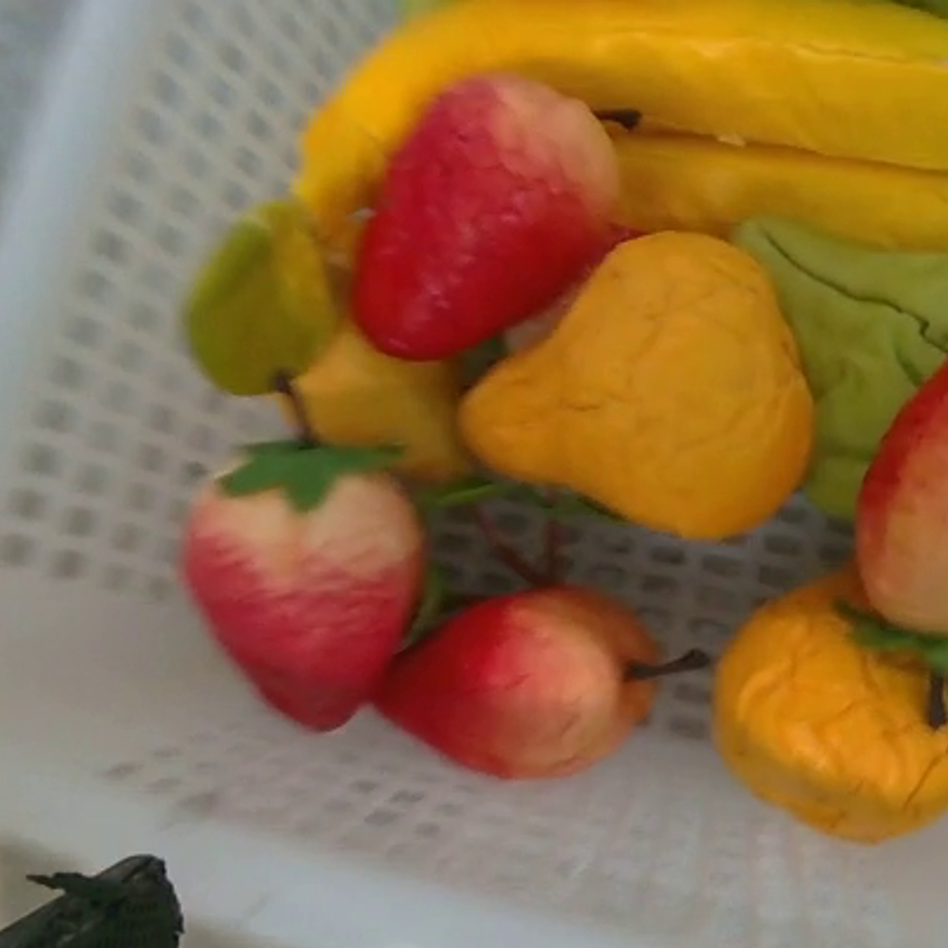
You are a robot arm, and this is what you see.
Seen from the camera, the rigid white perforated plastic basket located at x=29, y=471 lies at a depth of 20.0cm.
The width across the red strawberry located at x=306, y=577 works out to 5.2cm.
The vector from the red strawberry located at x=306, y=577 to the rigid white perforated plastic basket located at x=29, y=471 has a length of 6.7cm.
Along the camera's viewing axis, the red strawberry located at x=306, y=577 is 19.5cm out.
